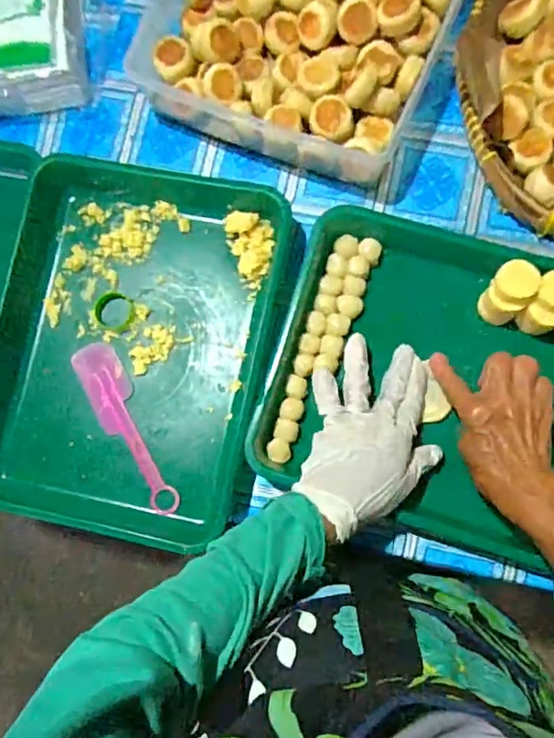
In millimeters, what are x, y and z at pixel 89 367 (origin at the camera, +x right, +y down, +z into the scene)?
(-193, 0, 554)

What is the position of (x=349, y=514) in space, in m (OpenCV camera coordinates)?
(0.056, 0.114, 0.411)

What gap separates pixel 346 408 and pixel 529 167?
0.295 metres

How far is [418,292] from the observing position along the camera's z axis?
575 mm

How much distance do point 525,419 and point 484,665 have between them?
0.681 ft

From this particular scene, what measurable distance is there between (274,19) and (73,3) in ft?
0.784

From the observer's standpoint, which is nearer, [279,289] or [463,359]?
[279,289]

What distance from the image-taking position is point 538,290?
48.8 cm

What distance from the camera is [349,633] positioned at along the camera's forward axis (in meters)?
0.332

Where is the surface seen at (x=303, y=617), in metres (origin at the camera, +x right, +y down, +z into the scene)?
(0.019, 0.171, 0.358)

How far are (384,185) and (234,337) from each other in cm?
21.8

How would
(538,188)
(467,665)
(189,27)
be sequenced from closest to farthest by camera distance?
1. (467,665)
2. (538,188)
3. (189,27)

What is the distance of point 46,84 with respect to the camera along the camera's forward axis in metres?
0.593

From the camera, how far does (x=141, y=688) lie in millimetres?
269

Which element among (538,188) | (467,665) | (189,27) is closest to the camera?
(467,665)

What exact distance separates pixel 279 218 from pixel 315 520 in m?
0.294

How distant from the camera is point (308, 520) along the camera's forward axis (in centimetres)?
39.7

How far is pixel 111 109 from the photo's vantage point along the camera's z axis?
0.606 m

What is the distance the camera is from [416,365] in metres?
0.526

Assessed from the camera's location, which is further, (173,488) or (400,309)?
(400,309)

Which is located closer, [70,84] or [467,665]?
[467,665]

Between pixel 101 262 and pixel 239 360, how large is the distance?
18.1 centimetres

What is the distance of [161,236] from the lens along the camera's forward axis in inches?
22.62
